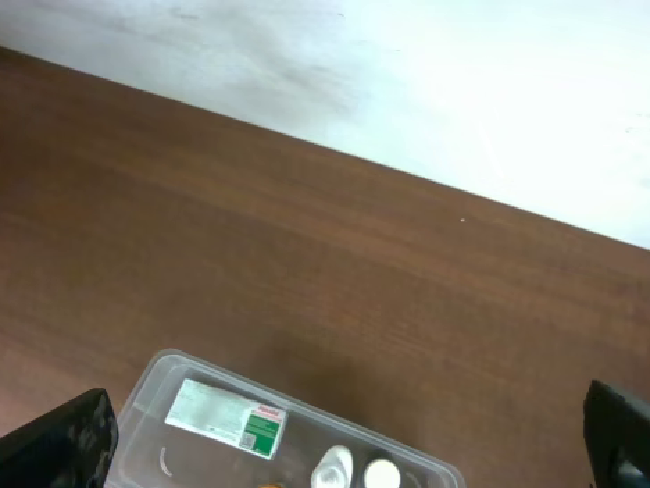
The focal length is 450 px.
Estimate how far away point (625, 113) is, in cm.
45.1
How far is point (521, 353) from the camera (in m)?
0.545
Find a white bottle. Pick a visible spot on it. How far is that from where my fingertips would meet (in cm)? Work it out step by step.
Where the fingertips would meet: pixel (331, 414), depth ≈ 9.5 cm
White bottle: pixel (331, 477), depth ≈ 38.3 cm
Ahead = object depth − fingertip depth = 38.3 − 9.5 = 28.8 cm
Right of the fingertips ≈ -0.1 cm
Down from the fingertips ≈ 16.0 cm
Total distance = √(ahead² + right² + down²) = √(28.8² + (-0.1)² + 16.0²) = 32.9 cm
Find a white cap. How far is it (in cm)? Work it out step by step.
Pixel: (381, 473)
Edges: (364, 478), (400, 478)
Apparent size = 400 − 364 = 36 px
True size ≈ 3.1 cm
Depth = focal length × true size ÷ apparent size = 450 × 3.1 ÷ 36 = 38.8 cm
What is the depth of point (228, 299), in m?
0.580
